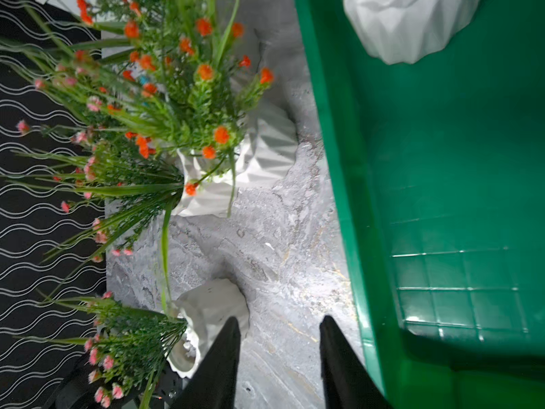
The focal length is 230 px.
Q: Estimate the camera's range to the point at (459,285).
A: approximately 17.8 centimetres
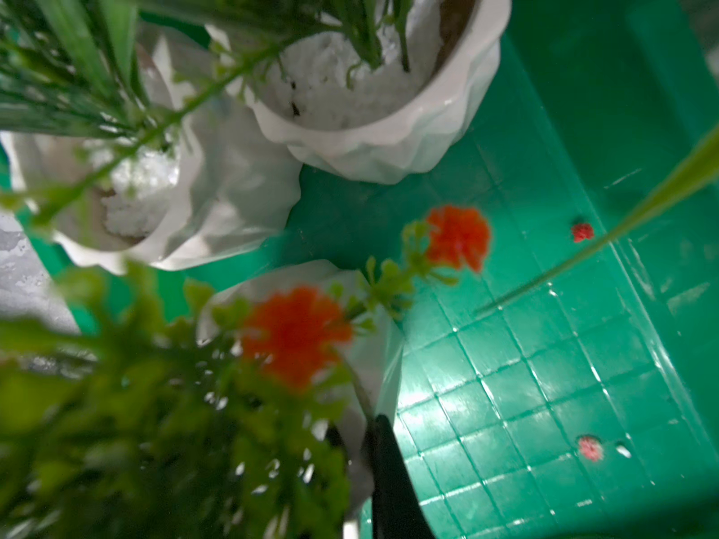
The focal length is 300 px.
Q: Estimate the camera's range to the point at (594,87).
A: approximately 11.0 centimetres
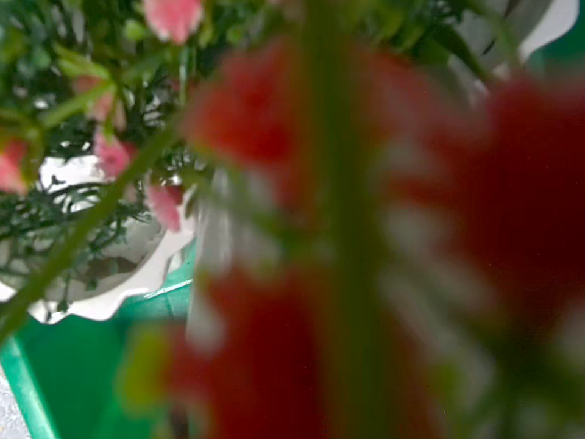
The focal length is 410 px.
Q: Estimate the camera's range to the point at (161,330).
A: approximately 4.1 centimetres
